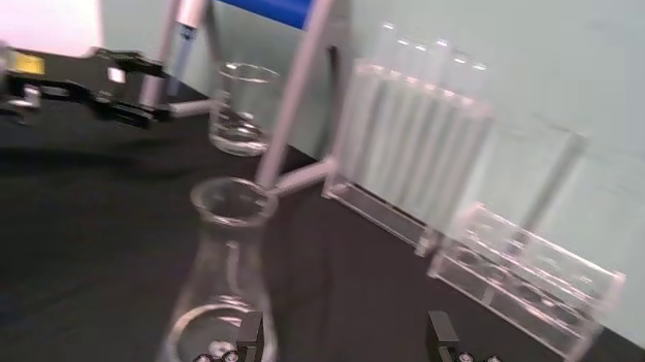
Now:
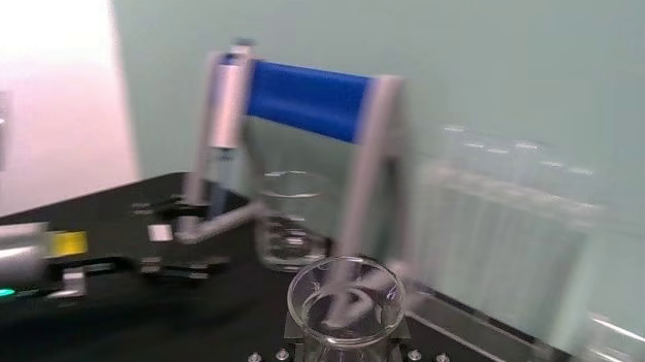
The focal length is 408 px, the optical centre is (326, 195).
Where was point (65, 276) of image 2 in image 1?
[24, 90]
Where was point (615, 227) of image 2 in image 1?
[504, 130]
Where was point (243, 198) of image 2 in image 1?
[202, 95]
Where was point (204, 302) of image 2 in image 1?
[152, 161]
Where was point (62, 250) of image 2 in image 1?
[21, 66]
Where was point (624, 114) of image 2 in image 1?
[524, 31]
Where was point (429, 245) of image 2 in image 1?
[357, 136]
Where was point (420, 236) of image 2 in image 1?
[349, 125]
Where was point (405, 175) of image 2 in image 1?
[345, 71]
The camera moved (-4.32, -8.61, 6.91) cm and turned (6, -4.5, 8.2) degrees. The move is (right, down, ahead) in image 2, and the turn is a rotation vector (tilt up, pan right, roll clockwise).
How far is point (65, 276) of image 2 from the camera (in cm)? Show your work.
In image 1: (24, 90)
Lens distortion: small
Without the rotation = (24, 90) rotated by (-6, 4.5, -8.2) degrees = (67, 177)
Disparity in y = 177 - 276 = -99 px
Pixels from centre = 177 - 195 = -18 px
Depth = (focal length * move down - pixels from centre * move ahead) / disparity = (408 * (-8.61) - (-18) * 6.91) / (-99) = (-3512.88 - (-124.38)) / (-99) = -3388.5 / (-99) = 34.2 cm
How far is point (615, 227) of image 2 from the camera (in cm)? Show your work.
In image 1: (504, 130)
Lens distortion: small
Without the rotation = (504, 130) rotated by (-6, 4.5, -8.2) degrees = (532, 144)
Disparity in x = 532 - 615 = -83 px
Pixels from centre = 532 - 326 = 206 px
Depth = (focal length * move right - pixels from centre * move ahead) / disparity = (408 * (-4.32) - 206 * 6.91) / (-83) = (-1762.56 - 1423.46) / (-83) = -3186.02 / (-83) = 38.4 cm
